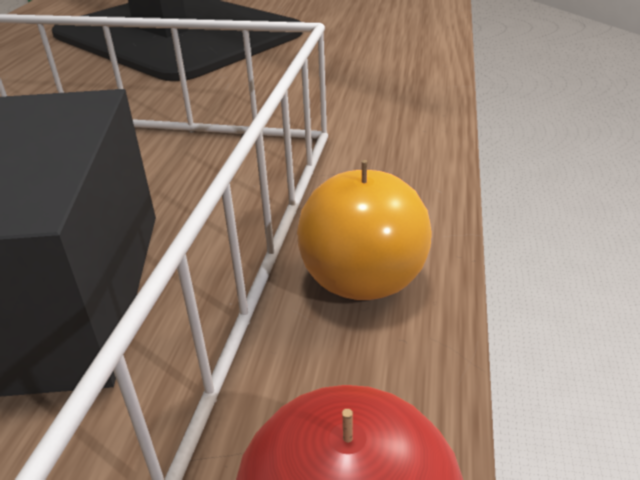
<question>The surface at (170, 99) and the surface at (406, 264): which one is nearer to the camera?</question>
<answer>surface at (406, 264)</answer>
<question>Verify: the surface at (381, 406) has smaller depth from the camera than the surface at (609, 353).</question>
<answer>Yes</answer>
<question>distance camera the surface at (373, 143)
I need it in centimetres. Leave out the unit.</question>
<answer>41.5</answer>
